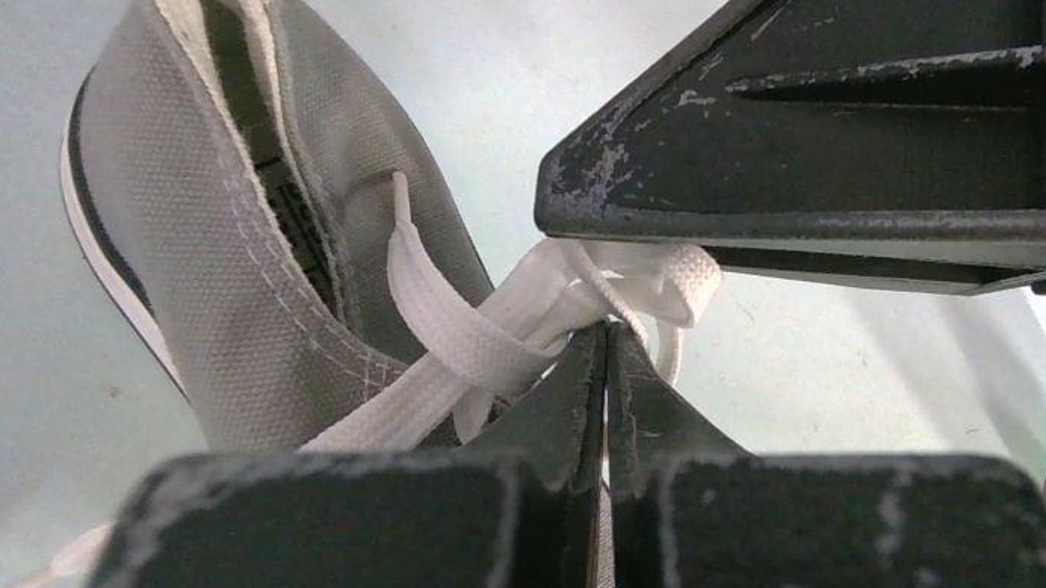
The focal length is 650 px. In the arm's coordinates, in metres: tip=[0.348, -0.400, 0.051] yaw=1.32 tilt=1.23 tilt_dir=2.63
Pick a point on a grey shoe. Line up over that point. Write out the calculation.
Grey shoe: at (241, 136)
Where the gripper would land: (606, 332)
Error right in the image ≈ -0.079 m
Error up in the image ≈ 0.018 m
Image right, in the arm's axes = (cos(yaw), sin(yaw)) = (cos(1.32), sin(1.32)) = (0.248, 0.969)
Image up, in the arm's axes = (-sin(yaw), cos(yaw)) = (-0.969, 0.248)
Move = error right × image right + error up × image up = -0.079 × (0.248, 0.969) + 0.018 × (-0.969, 0.248) = (-0.037, -0.072) m
Target = tip + move = (0.348, -0.400) + (-0.037, -0.072) = (0.311, -0.472) m
Length of the move = √((-0.037)² + (-0.072)²) = 0.081 m
Lined up already (within 0.02 m)? 0.081 ≥ 0.02, so no
